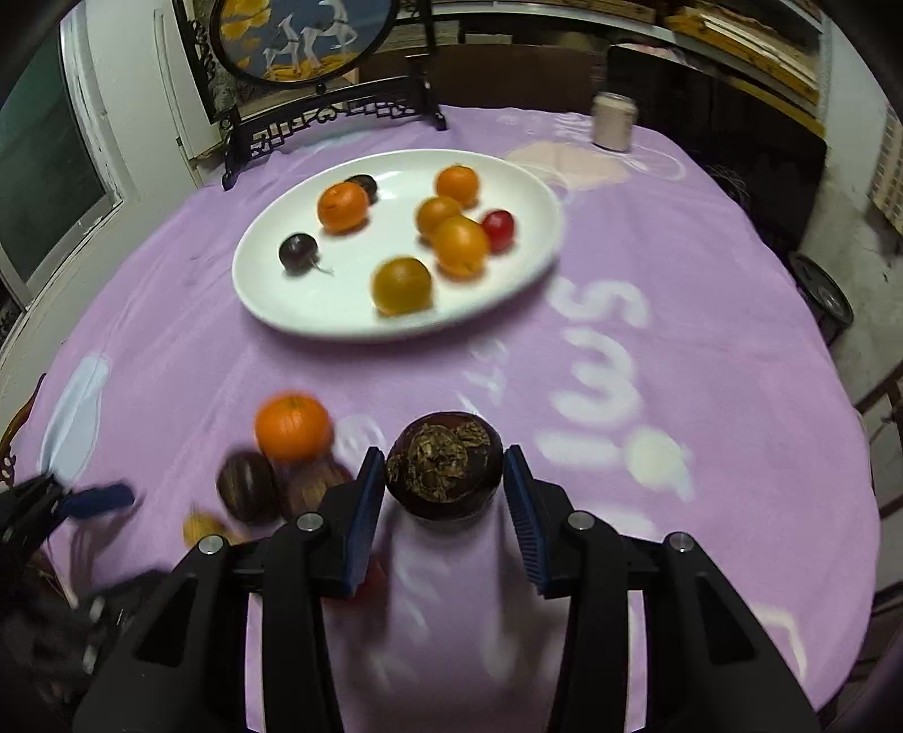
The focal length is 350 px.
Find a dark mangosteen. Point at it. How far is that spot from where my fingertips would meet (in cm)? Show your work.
Where the fingertips would meet: at (450, 464), depth ~ 12.9 cm
Dark mangosteen: at (445, 466), depth ~ 10.9 cm
Forward = object depth - fingertip depth = 10.9 - 12.9 = -2.0 cm
Right of the fingertips ~ -0.2 cm
Down from the fingertips ~ -0.5 cm
Distance = sqrt(forward**2 + right**2 + down**2) = sqrt((-2.0)**2 + (-0.2)**2 + (-0.5)**2) = 2.1 cm
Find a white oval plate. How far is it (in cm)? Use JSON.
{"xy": [339, 308], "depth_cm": 21.7}
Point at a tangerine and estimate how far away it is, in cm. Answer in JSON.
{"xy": [292, 426], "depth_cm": 14.7}
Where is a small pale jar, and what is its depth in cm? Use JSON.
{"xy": [613, 122], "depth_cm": 36.1}
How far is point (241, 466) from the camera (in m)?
0.133
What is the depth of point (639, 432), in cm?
15.6
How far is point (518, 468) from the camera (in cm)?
10.4
